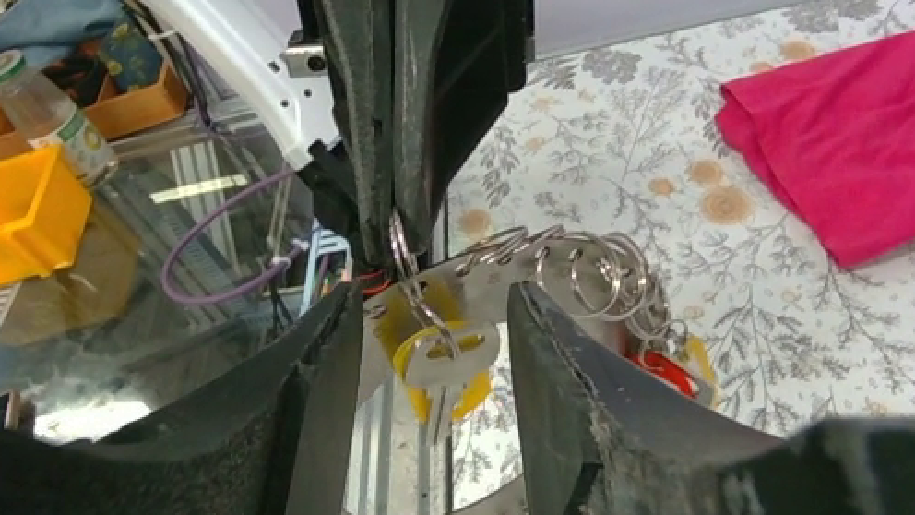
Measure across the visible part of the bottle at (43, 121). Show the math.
Physical span: about 6.0 cm
Edge pixels: (27, 138), (67, 98)
Span in pixels = sqrt((67 - 27)^2 + (138 - 98)^2) = 57 px
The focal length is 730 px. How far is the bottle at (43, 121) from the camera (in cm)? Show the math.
Depth = focal length * physical span / span in pixels = 730 * 6.0 / 57 = 76.8 cm
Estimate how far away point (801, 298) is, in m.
0.513
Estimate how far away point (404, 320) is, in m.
0.167
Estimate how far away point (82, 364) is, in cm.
65.9
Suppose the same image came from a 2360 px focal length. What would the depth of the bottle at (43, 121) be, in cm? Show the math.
Depth = focal length * physical span / span in pixels = 2360 * 6.0 / 57 = 248.4 cm
